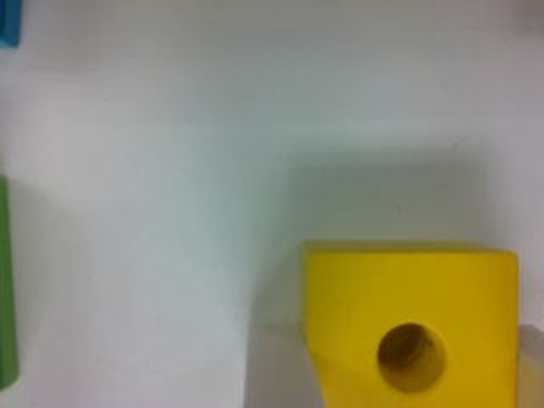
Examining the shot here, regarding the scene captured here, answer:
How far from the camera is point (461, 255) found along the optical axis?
4.87 inches

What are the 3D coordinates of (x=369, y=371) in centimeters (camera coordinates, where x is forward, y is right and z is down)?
(12.4, 2.3, 4.0)

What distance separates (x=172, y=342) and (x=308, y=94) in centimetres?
8.2

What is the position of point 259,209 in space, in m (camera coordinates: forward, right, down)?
(0.152, -0.004, 0.002)

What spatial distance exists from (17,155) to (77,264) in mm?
35

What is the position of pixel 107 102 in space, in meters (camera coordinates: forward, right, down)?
(0.150, -0.047, -0.029)

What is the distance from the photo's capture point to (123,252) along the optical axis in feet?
0.50

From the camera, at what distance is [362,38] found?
15.1 cm

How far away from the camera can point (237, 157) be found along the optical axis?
0.497 ft

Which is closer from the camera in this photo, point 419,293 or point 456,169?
point 419,293

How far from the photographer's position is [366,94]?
152mm

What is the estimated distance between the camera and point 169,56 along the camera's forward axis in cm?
15.0

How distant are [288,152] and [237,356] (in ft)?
0.20

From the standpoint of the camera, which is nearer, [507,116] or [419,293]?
[419,293]

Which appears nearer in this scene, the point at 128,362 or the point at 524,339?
the point at 524,339

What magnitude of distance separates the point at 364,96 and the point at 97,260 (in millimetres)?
91

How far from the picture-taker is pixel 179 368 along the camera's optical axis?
153mm

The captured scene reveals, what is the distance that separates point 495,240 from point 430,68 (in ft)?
0.18

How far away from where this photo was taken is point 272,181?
15.2 cm

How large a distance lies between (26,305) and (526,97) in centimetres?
15.7

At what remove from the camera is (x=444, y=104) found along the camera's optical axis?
153 millimetres
